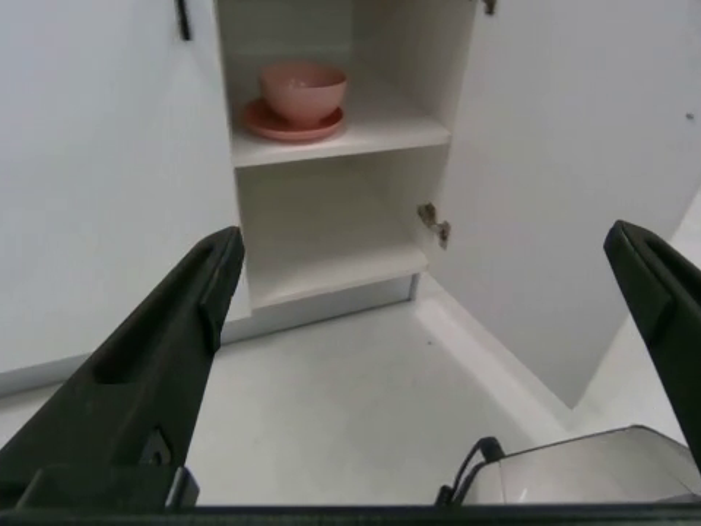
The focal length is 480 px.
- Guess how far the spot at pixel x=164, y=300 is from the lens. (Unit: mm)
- I'd estimate 101 mm.
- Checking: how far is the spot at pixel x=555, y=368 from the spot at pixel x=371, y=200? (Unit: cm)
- Straight line: 56.0 cm.
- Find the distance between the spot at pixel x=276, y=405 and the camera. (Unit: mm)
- Approximately 850 mm.
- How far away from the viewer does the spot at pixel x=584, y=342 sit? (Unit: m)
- 0.679 m or so.
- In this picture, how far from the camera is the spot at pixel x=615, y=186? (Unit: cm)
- Looks like 57.0 cm.
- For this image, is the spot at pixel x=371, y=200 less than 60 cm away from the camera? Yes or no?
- no
